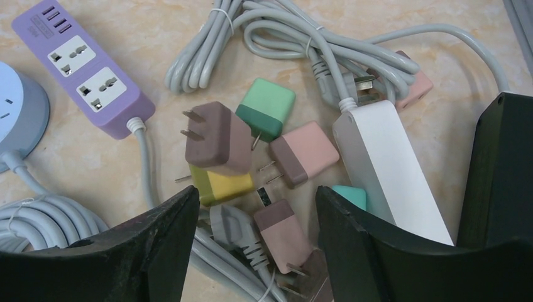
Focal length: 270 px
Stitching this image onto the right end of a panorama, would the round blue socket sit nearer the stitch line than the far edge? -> yes
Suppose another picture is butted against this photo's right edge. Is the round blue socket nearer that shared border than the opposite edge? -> no
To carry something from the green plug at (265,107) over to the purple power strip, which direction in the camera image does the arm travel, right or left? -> left
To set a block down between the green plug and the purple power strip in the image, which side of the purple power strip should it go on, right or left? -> right
